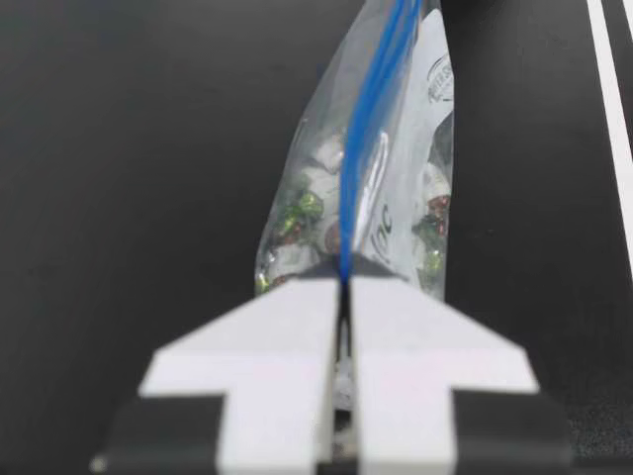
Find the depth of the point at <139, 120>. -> 38.1 centimeters
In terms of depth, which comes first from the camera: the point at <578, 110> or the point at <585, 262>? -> the point at <585, 262>
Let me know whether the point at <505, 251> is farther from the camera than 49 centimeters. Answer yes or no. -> no
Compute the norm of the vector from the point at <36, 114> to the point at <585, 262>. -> 33.0 centimeters
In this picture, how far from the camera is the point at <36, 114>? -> 37.9 centimeters
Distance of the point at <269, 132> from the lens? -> 38.2 centimeters
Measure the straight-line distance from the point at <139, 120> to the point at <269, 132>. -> 7.8 centimeters
